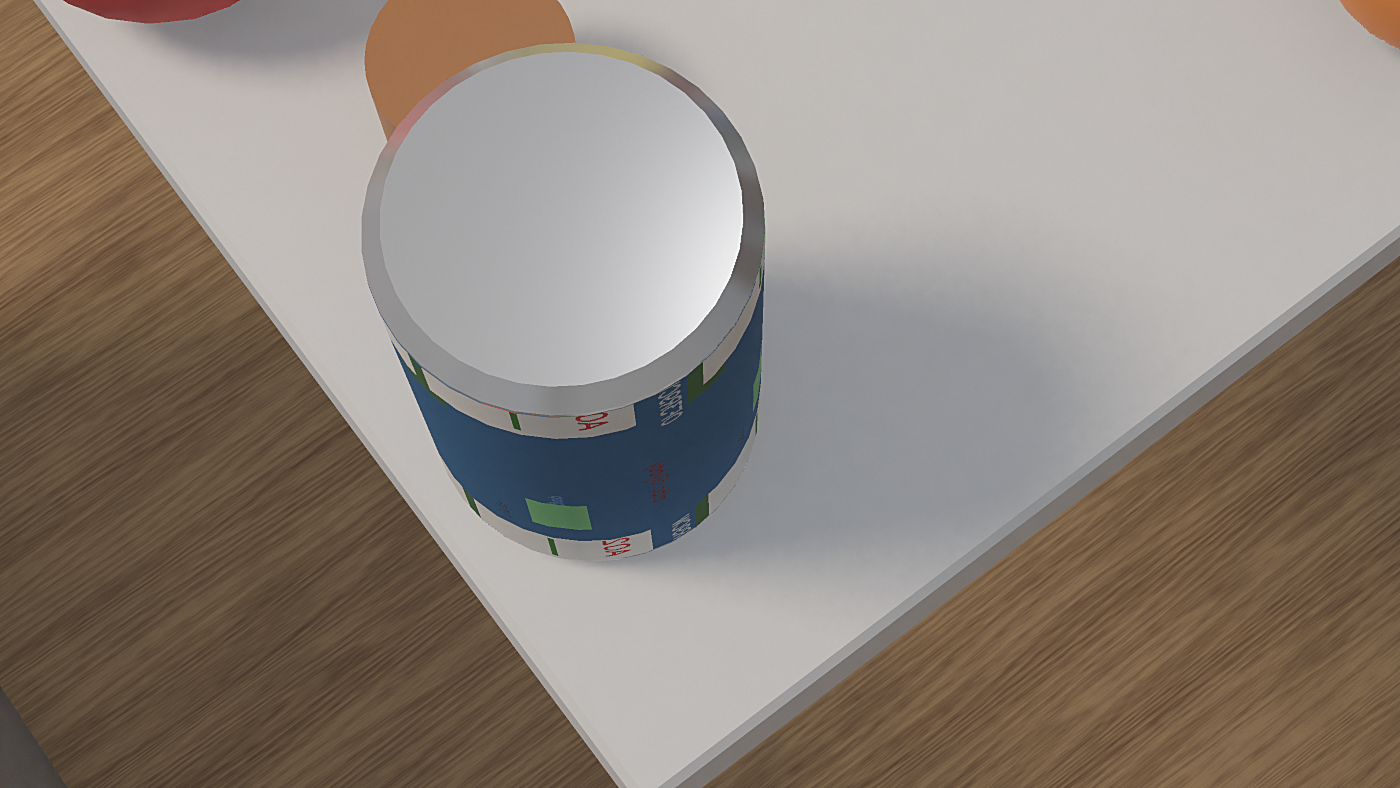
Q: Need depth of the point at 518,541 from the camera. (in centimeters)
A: Around 48.9 centimetres.
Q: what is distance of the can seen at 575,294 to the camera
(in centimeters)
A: Around 39.7 centimetres.
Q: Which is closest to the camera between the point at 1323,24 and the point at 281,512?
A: The point at 1323,24.
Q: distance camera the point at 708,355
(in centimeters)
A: Around 39.8 centimetres.
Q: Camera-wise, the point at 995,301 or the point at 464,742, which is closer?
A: The point at 995,301.
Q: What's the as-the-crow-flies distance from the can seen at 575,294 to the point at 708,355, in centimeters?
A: Around 2.6 centimetres.
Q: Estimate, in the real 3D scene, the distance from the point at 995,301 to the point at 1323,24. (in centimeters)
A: Around 10.9 centimetres.
